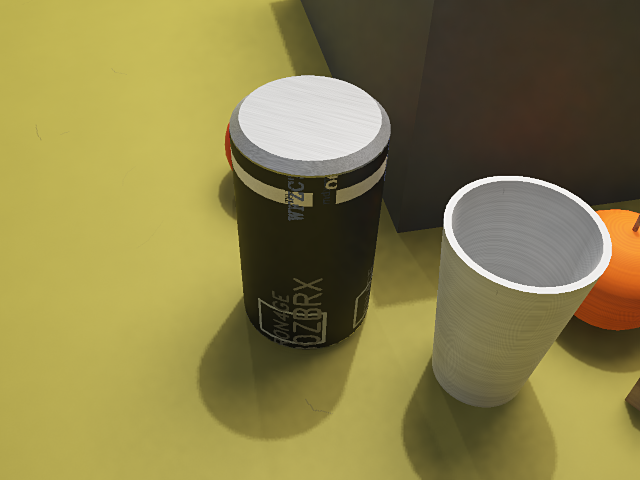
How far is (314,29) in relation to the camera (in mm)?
552

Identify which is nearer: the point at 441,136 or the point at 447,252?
the point at 447,252

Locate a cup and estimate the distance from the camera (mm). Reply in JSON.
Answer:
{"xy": [498, 312], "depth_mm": 256}

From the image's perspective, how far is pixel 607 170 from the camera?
39.7 cm

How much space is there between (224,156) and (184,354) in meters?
0.156

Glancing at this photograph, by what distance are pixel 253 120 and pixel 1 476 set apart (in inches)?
7.39

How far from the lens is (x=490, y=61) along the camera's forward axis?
322mm

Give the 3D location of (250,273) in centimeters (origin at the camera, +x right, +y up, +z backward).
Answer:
(-3.2, -1.6, -31.1)

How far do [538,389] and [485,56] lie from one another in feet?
0.535

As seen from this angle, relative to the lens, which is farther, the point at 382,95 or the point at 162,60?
the point at 162,60

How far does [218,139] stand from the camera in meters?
0.454

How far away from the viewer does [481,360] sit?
28.5 centimetres

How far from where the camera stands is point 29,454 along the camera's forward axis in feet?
0.968

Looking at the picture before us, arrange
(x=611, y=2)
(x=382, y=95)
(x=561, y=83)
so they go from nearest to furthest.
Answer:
(x=611, y=2)
(x=561, y=83)
(x=382, y=95)

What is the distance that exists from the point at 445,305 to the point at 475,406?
6.6 centimetres

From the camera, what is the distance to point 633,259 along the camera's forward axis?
31.3cm

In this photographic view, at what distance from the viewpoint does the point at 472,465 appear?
0.975 feet

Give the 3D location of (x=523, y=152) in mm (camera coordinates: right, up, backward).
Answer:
(113, 49, -371)
